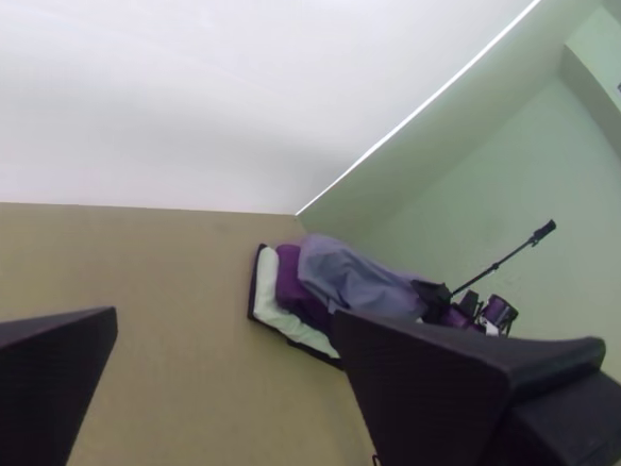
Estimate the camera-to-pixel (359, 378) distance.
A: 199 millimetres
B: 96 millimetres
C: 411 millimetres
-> B
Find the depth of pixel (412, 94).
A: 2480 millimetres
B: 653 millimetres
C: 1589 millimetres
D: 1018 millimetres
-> D
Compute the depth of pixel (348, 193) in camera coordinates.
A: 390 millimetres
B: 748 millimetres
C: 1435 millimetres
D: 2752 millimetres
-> C
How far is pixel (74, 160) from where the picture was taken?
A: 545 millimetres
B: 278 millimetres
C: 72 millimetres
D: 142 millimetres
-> A
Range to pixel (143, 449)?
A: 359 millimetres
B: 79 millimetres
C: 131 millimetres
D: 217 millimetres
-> A
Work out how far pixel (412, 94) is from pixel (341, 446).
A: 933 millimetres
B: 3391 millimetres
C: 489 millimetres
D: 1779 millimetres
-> A
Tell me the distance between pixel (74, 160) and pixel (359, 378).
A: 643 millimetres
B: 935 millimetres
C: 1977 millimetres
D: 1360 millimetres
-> A
